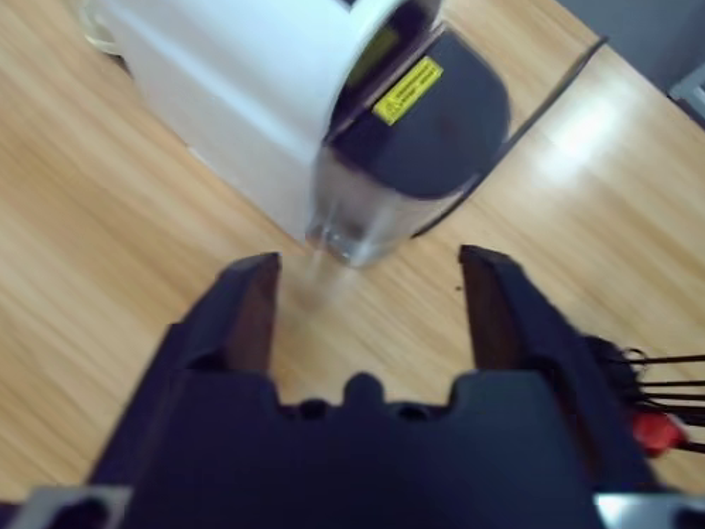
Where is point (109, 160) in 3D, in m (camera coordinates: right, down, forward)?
(-0.199, -0.085, 0.351)

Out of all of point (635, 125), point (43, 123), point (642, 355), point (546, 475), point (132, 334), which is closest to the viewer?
point (546, 475)

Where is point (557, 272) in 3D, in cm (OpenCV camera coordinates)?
(19.7, 0.7, 39.9)

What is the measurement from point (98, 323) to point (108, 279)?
0.03 metres

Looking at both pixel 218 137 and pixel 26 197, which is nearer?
pixel 218 137

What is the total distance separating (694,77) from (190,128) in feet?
5.79

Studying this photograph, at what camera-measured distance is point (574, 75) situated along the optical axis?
45.0 cm

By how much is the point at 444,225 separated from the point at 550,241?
0.11 m

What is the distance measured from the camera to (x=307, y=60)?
17.8cm

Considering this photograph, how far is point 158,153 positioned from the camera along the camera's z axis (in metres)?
0.36

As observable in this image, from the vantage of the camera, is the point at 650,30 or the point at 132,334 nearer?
the point at 132,334

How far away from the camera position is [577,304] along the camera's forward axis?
0.39 meters

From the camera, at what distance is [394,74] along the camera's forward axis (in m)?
0.22

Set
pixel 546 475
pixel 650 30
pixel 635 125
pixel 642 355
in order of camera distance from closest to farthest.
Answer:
pixel 546 475, pixel 642 355, pixel 635 125, pixel 650 30

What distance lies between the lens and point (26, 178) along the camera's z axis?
336 millimetres

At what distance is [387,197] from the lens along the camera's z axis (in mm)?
214

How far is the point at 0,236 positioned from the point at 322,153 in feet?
0.91

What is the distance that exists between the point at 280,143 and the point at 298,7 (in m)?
0.07

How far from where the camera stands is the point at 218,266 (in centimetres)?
34.5

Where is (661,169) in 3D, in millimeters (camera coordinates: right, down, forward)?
(338, -104, 452)

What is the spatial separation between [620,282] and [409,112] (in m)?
0.32

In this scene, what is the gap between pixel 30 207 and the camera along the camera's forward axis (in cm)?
33.1

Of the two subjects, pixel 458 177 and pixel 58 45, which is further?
pixel 58 45
